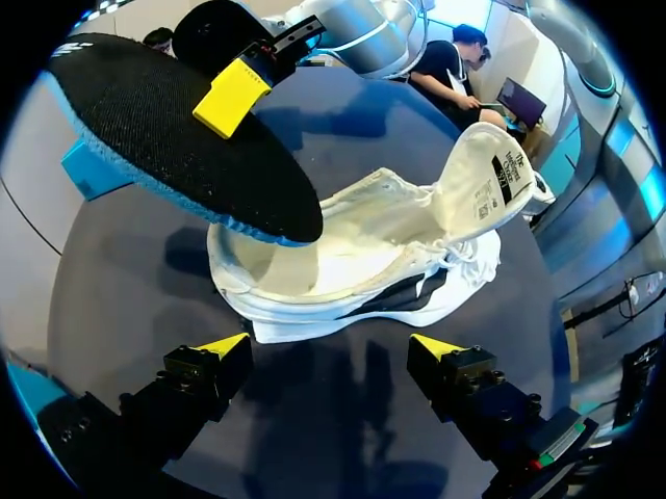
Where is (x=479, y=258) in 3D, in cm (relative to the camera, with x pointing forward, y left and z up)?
(16.0, -12.8, -0.3)

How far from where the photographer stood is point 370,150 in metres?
0.339

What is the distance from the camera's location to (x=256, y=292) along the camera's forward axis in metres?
0.115

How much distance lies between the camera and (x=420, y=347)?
3.73 inches

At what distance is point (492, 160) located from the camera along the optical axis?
0.103 m

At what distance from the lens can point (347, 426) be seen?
0.153 metres

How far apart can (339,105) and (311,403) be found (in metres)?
0.550

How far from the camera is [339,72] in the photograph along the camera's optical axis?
60.8 cm

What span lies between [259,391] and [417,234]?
20.2 centimetres

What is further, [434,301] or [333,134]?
[333,134]

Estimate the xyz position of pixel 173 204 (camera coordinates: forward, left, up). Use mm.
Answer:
(257, 232, 74)

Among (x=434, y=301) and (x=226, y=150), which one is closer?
(x=226, y=150)

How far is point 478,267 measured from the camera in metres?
0.164

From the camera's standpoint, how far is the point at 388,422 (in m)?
0.155

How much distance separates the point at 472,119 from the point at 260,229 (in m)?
1.191

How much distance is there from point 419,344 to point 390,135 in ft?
1.304

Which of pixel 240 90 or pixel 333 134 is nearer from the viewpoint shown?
pixel 240 90

